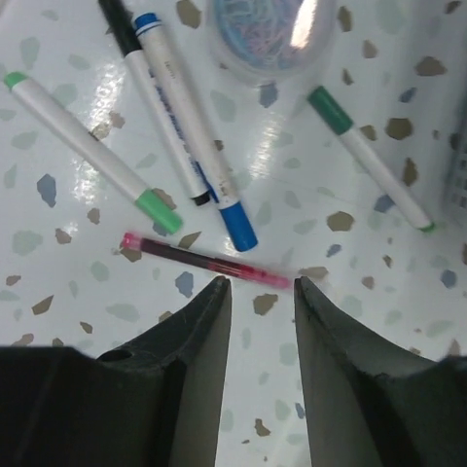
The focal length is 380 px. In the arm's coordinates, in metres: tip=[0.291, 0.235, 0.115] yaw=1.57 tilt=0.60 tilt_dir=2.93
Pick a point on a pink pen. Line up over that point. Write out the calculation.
Pink pen: at (206, 263)
Going straight down, the gripper lands at: (241, 226)
Error right in the image: about -0.022 m
Error up in the image: about -0.026 m
Image right, in the arm's axes = (cos(yaw), sin(yaw)) = (cos(1.57), sin(1.57)) = (0.001, 1.000)
Image up, in the arm's axes = (-sin(yaw), cos(yaw)) = (-1.000, 0.001)
Move = error right * image right + error up * image up = -0.022 * (0.001, 1.000) + (-0.026) * (-1.000, 0.001) = (0.026, -0.022) m
New position = tip + move = (0.291, 0.235) + (0.026, -0.022) = (0.317, 0.213) m
Length of the move = sqrt(0.026^2 + (-0.022)^2) = 0.034 m
Lined up before the move (within 0.02 m)? 0.034 >= 0.02, so no
